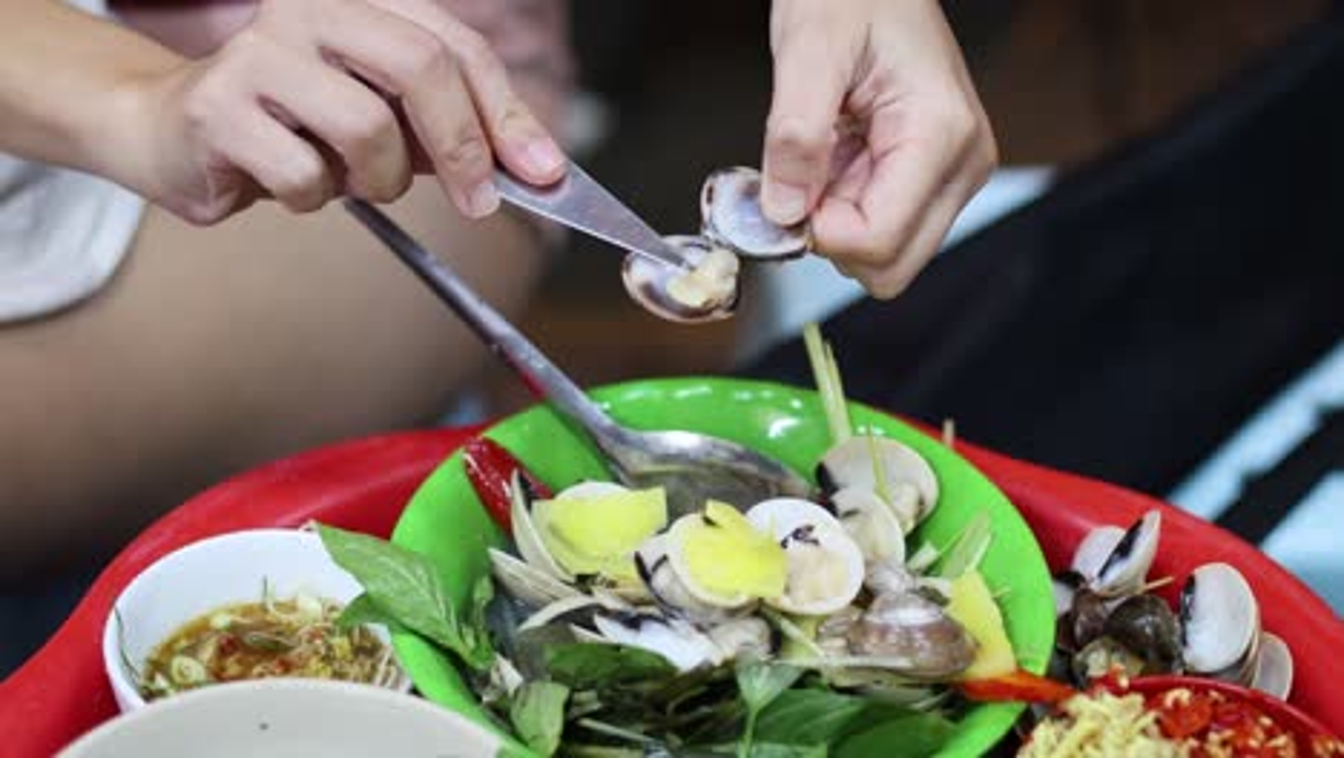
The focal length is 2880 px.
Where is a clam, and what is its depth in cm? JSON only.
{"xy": [659, 638], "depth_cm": 91.0}
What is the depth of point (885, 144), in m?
0.974
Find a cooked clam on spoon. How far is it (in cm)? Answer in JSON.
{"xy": [713, 254], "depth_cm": 96.1}
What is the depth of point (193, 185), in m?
1.001
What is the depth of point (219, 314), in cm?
117.4
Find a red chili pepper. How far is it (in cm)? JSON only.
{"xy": [1018, 690], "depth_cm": 91.6}
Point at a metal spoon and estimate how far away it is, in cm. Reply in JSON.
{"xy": [616, 440], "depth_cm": 101.9}
